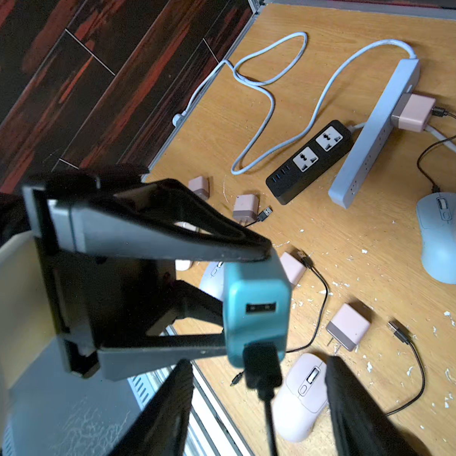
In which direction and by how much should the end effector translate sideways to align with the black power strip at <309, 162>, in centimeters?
Right by 8.9 centimeters.
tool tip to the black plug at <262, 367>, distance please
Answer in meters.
0.003 meters.
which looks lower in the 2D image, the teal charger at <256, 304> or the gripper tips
The gripper tips.
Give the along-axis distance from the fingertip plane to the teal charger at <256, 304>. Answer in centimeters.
1.6 centimeters.
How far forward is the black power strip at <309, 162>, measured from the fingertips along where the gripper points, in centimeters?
37.1 centimeters.
